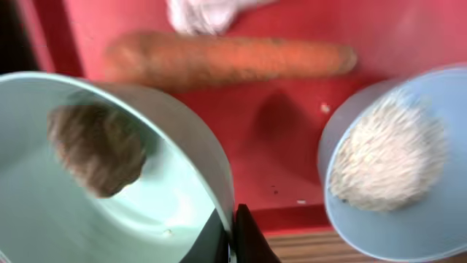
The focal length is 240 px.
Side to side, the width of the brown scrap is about 1.3 inches.
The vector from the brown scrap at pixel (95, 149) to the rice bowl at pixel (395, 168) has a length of 7.3 inches.
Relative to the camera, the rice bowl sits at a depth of 6.4 inches.
